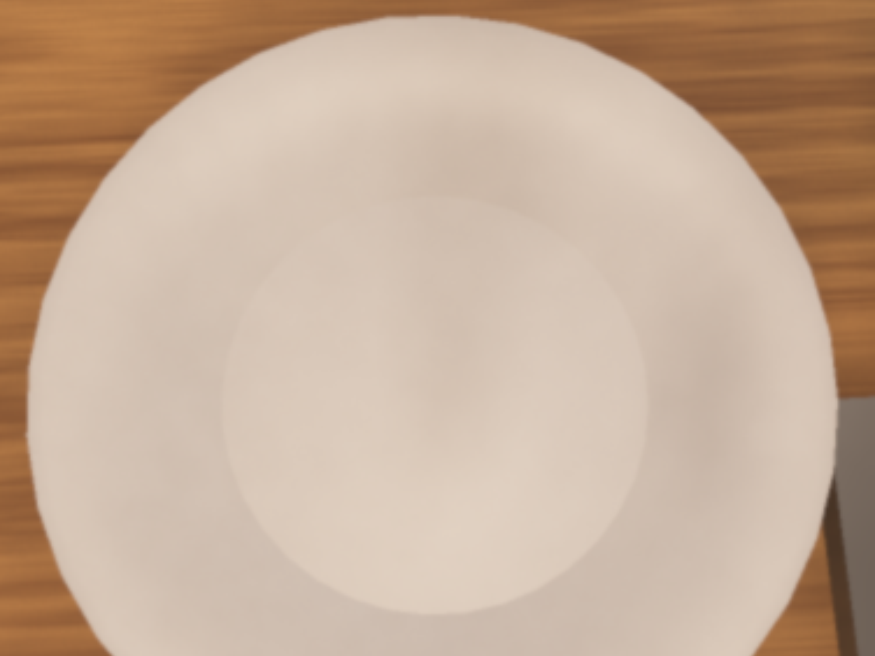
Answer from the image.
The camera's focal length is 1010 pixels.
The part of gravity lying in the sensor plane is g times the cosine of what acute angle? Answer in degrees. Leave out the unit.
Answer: 75
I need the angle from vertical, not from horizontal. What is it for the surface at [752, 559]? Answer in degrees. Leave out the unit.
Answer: 71
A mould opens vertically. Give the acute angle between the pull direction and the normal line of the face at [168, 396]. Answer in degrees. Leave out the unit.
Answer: 27
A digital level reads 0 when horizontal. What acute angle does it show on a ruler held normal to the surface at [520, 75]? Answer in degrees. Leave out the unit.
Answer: 71
